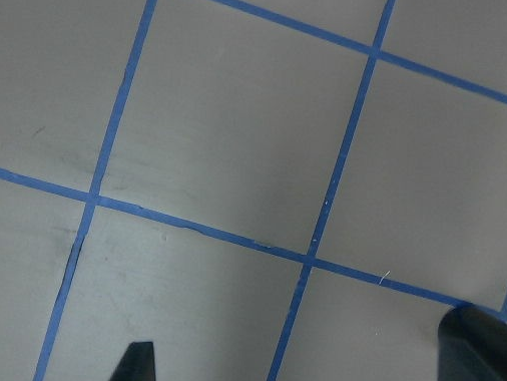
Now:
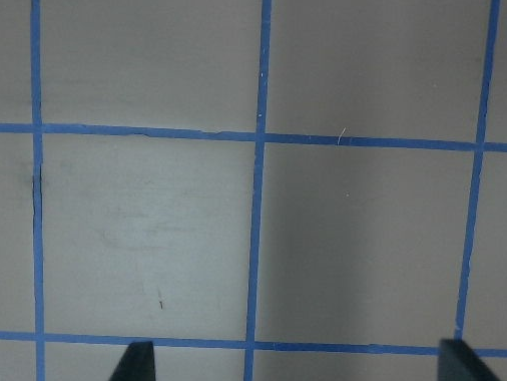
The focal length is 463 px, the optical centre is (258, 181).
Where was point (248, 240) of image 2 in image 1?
[271, 357]
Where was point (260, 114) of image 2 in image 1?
[314, 239]
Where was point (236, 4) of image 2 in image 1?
[320, 132]
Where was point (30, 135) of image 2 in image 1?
[83, 204]
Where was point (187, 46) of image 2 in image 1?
[263, 158]
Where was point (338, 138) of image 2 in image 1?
[380, 279]
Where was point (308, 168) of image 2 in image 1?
[345, 301]
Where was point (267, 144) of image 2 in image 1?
[313, 269]
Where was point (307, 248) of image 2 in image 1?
[325, 377]
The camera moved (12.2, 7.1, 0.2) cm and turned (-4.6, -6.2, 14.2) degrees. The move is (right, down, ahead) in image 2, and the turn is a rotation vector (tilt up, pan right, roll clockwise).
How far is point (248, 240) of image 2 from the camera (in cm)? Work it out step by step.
Match in image 1: (271, 357)
Lens distortion: small
Corrected for the turn = (271, 357) rotated by (4.6, 6.2, -14.2) degrees = (358, 304)
Shift in x = 358 - 248 = 110 px
Pixels from centre = 358 - 258 = 100 px
Depth = (focal length * move right - pixels from centre * move ahead) / shift = (463 * 12.2 - 100 * 0.2) / 110 = (5648.6 - 20) / 110 = 5628.6 / 110 = 51.2 cm
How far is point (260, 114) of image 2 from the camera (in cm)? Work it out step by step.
Match in image 1: (314, 239)
Lens distortion: small
Corrected for the turn = (314, 239) rotated by (4.6, 6.2, -14.2) degrees = (373, 181)
Shift in x = 373 - 260 = 113 px
Pixels from centre = 373 - 258 = 115 px
Depth = (focal length * move right - pixels from centre * move ahead) / shift = (463 * 12.2 - 115 * 0.2) / 113 = (5648.6 - 23) / 113 = 5625.6 / 113 = 49.8 cm
